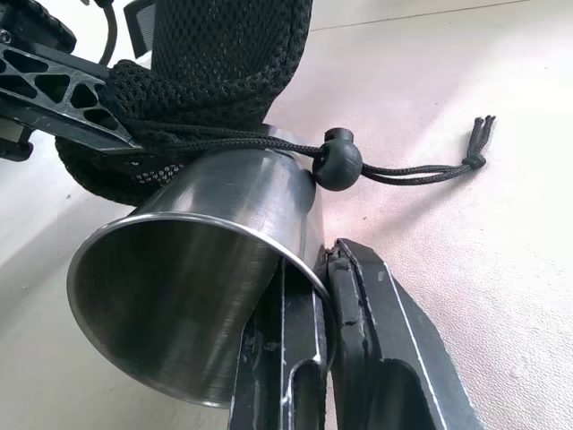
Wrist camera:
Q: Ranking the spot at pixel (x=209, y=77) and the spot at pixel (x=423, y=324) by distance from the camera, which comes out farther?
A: the spot at pixel (x=209, y=77)
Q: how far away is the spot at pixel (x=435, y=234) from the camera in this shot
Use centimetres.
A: 12.7 centimeters
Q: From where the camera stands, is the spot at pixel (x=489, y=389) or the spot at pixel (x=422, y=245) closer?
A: the spot at pixel (x=489, y=389)
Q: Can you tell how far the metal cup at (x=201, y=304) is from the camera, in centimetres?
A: 11.0 centimeters
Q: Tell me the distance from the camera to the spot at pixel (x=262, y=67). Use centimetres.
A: 10.8 centimeters
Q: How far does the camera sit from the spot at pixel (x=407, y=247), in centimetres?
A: 12.8 centimeters
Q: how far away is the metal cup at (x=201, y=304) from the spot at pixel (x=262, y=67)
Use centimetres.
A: 7.6 centimeters
